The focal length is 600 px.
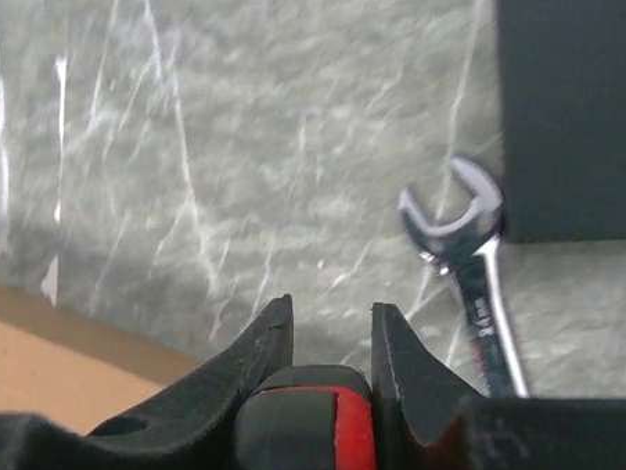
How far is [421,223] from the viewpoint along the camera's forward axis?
0.917 ft

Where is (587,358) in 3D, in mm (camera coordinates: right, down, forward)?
(123, 55, 259)

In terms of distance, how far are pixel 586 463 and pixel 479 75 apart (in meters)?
0.28

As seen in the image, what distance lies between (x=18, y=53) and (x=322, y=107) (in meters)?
0.19

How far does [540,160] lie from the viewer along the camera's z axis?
0.828 ft

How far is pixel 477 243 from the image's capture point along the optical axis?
27.2 cm

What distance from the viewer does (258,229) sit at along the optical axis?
30.7 cm

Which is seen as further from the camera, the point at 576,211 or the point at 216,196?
the point at 216,196

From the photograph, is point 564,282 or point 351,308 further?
point 351,308

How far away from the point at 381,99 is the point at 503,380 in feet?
0.48

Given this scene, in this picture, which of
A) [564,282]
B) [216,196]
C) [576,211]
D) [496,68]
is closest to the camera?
[576,211]

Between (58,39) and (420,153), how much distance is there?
0.718ft

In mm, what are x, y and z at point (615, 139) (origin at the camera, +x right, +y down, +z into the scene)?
(129, -41, 245)

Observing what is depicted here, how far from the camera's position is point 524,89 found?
25.9 cm

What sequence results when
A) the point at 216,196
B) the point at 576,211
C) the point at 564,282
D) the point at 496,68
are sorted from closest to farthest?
the point at 576,211, the point at 564,282, the point at 496,68, the point at 216,196

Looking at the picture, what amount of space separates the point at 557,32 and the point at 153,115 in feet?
0.69

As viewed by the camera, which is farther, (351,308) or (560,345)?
(351,308)

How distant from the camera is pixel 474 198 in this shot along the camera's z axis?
275 millimetres

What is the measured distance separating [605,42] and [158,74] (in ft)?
0.74

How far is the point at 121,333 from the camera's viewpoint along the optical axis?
0.31m

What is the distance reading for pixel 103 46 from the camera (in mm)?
346

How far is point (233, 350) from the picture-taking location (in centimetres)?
11.1

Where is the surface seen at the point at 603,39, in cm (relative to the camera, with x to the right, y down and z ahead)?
(12.7, -8.5, 25.2)
